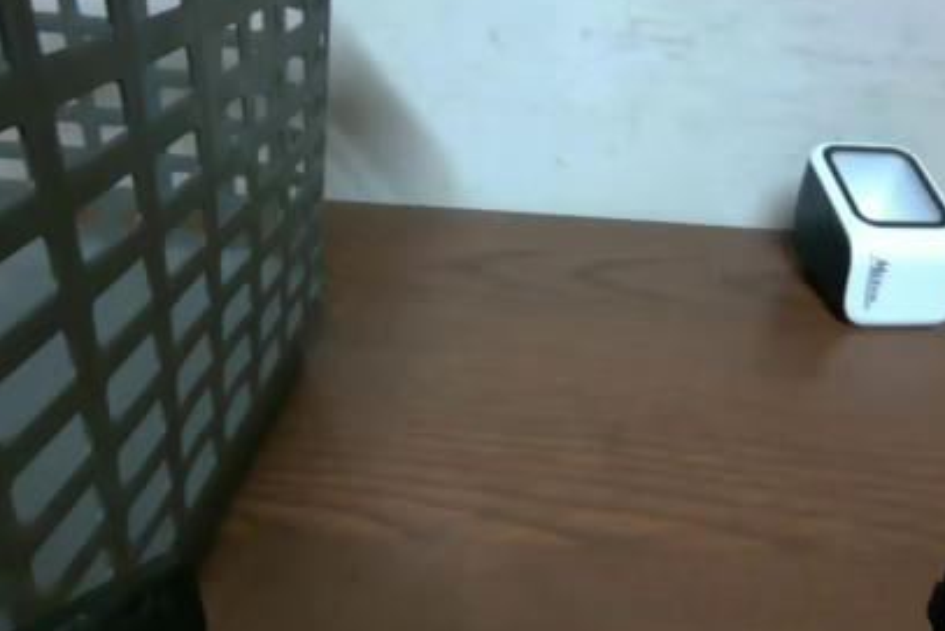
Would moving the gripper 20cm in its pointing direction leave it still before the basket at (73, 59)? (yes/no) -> No.
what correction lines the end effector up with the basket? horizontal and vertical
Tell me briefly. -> The offset is 10.0cm to the left and 5.5cm up.
